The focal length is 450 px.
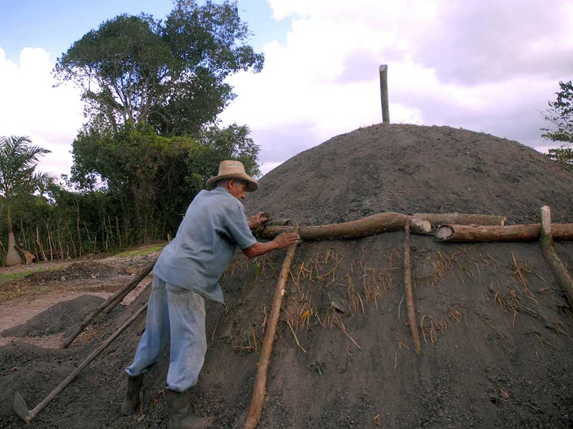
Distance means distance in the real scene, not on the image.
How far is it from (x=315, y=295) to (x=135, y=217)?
16.0 m

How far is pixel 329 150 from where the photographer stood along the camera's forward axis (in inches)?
231

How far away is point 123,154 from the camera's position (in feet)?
55.9

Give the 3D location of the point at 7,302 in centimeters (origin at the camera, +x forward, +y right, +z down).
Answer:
(990, -620, 195)

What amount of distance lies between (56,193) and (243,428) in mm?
17329

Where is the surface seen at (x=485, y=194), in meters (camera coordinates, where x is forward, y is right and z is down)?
(4.57, 1.98, -0.19)

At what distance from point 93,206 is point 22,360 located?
14.5m

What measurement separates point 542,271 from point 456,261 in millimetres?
700

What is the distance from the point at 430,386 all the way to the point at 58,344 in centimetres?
521

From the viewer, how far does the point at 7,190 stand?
54.8 ft

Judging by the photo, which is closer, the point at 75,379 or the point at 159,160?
the point at 75,379

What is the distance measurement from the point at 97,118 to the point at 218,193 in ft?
66.6

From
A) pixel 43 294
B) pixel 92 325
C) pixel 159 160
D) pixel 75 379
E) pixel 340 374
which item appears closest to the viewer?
pixel 340 374

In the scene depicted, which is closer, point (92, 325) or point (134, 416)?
point (134, 416)

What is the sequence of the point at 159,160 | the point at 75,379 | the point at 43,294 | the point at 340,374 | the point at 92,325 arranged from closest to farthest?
the point at 340,374 < the point at 75,379 < the point at 92,325 < the point at 43,294 < the point at 159,160

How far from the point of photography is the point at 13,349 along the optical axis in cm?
508

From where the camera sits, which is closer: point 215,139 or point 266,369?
point 266,369

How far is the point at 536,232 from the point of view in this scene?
3930mm

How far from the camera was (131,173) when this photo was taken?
17686mm

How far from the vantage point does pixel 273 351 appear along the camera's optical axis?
3.69m

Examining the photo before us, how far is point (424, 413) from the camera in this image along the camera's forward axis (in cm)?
310

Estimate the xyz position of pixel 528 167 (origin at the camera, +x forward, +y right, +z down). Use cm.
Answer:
(510, 268, -52)

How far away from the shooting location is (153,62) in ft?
69.1
